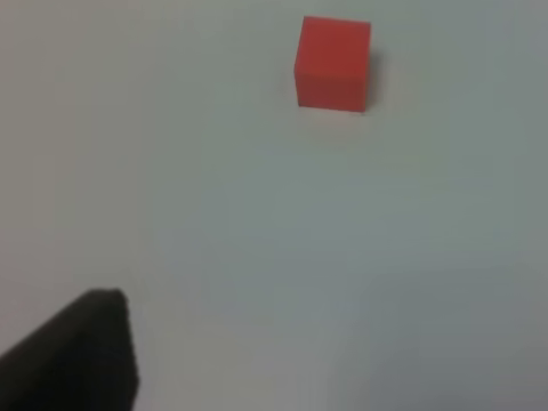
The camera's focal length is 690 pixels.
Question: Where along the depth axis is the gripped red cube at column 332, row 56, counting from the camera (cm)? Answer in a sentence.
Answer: Relative to the camera, the gripped red cube at column 332, row 56 sits at a depth of 37.7cm.

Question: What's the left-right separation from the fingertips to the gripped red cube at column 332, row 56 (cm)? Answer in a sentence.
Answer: The left/right gap between the gripper fingers and the gripped red cube at column 332, row 56 measures 0.3cm to the left.

